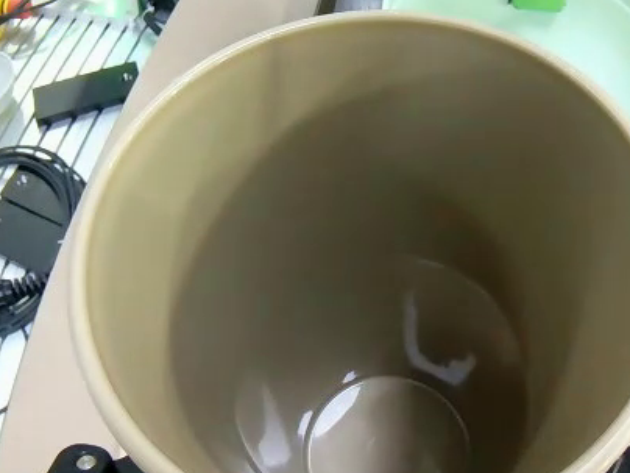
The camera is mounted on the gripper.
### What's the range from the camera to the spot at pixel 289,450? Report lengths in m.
The spot at pixel 289,450 sits about 0.148 m away.

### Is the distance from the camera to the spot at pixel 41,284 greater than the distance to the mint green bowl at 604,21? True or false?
True.

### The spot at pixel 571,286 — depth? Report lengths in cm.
About 10.9 cm.

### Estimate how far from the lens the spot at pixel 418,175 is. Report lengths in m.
Depth: 0.128 m.

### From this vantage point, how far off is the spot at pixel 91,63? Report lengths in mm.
Somewhere near 721 mm.

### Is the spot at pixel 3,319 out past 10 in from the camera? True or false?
True.

